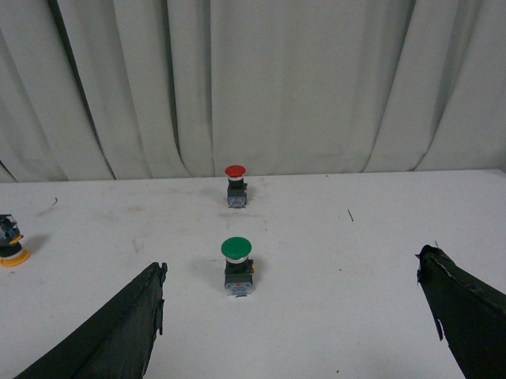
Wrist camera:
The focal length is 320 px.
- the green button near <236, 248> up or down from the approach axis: down
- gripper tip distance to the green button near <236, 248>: 11.9 in
